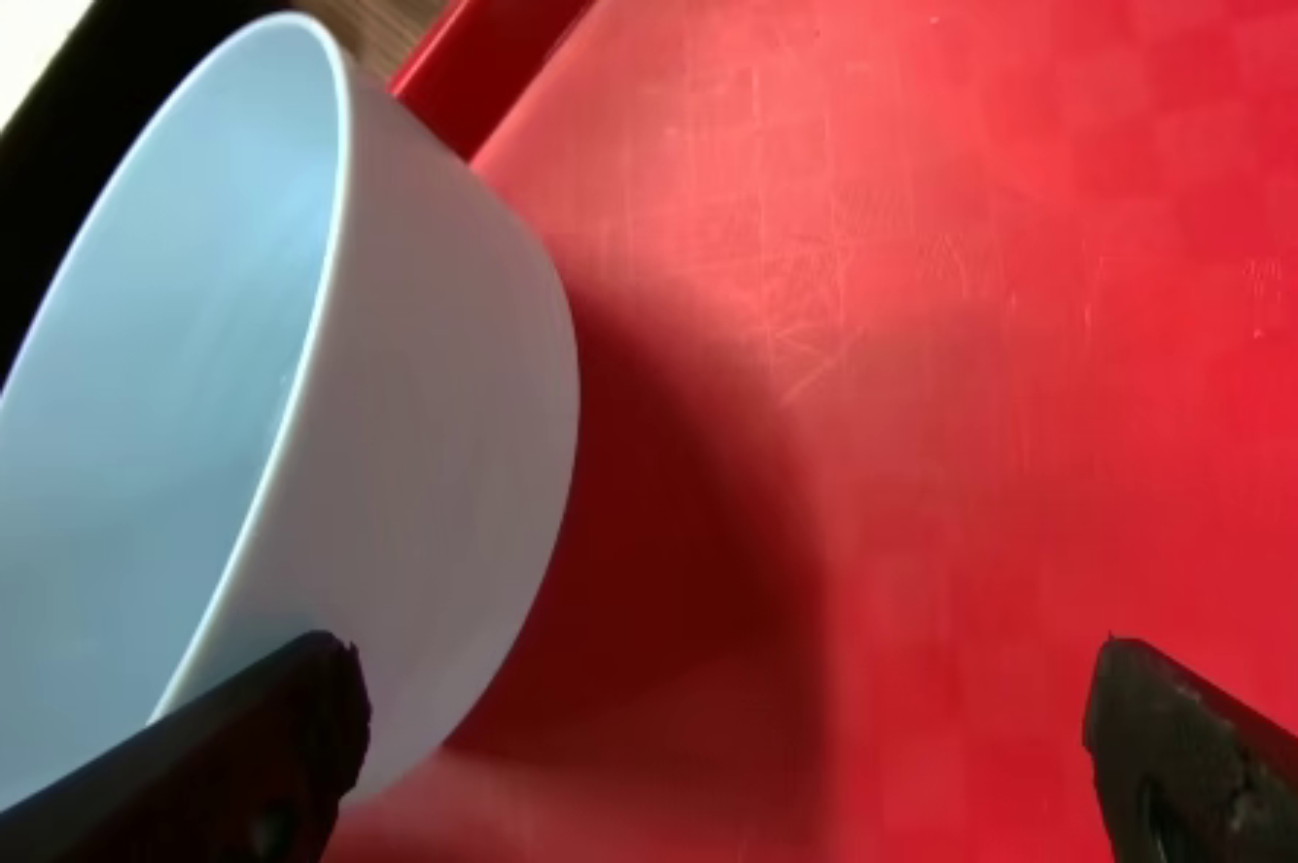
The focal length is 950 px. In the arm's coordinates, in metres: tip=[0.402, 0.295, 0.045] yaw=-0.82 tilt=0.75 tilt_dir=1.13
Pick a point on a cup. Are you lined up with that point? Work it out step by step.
Cup: at (368, 362)
Going straight down, the gripper lands at: (831, 653)
Error right in the picture ≈ -0.031 m
Error up in the picture ≈ 0.031 m
Picture right, in the arm's axes = (cos(yaw), sin(yaw)) = (cos(-0.82), sin(-0.82)) = (0.682, -0.731)
Picture up, in the arm's axes = (-sin(yaw), cos(yaw)) = (0.731, 0.682)
Move = error right × picture right + error up × picture up = -0.031 × (0.682, -0.731) + 0.031 × (0.731, 0.682) = (0.002, 0.044) m
Goal = tip + move = (0.402, 0.295) + (0.002, 0.044) = (0.404, 0.339) m
Distance to move = √(0.002² + 0.044²) = 0.044 m
Lined up (within 0.02 m)? 0.044 ≥ 0.02, so no
